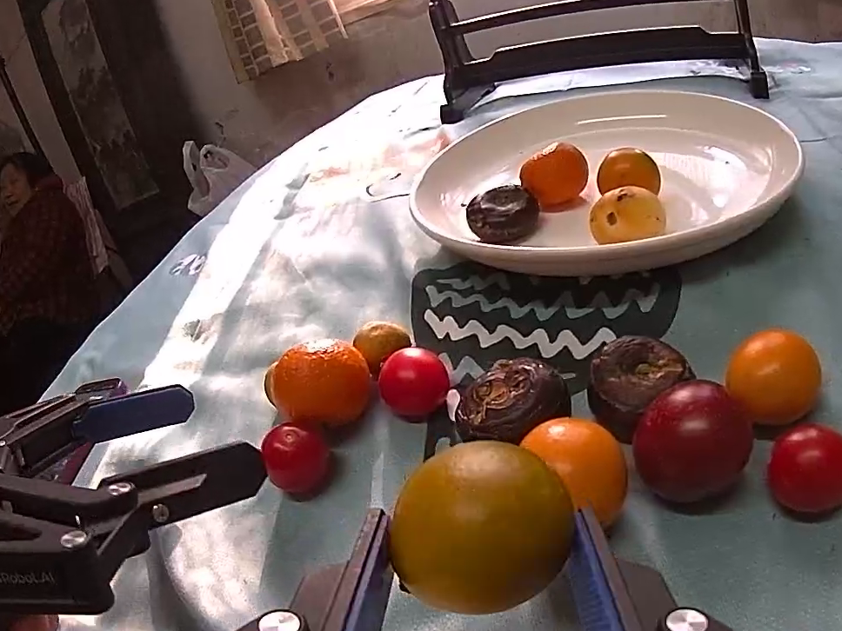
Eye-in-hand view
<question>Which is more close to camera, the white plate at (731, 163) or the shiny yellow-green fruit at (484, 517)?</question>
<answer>That's the shiny yellow-green fruit.</answer>
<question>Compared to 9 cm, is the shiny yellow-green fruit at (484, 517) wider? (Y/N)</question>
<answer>N.</answer>
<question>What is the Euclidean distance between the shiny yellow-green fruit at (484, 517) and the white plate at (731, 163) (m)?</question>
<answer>They're about 0.325 m apart.</answer>
